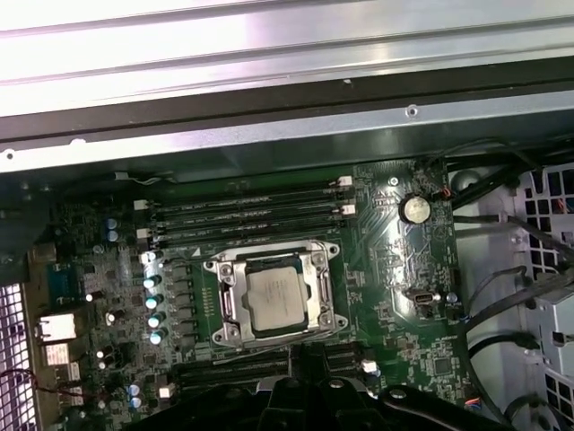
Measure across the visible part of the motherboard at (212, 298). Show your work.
Actual size ≈ 30.1 cm
Edge pixels: (50, 311), (460, 279)
Size in pixels = √((460 − 50)² + (311 − 279)²) = 411 px
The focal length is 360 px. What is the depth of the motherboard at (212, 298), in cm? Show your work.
Depth = focal length × actual size / size in pixels = 360 × 30.1 / 411 = 26.4 cm
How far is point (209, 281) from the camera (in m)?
0.271
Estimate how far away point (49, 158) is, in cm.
12.0
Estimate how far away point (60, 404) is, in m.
0.251
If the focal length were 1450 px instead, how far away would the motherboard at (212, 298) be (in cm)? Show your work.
Depth = focal length × actual size / size in pixels = 1450 × 30.1 / 411 = 106.2 cm
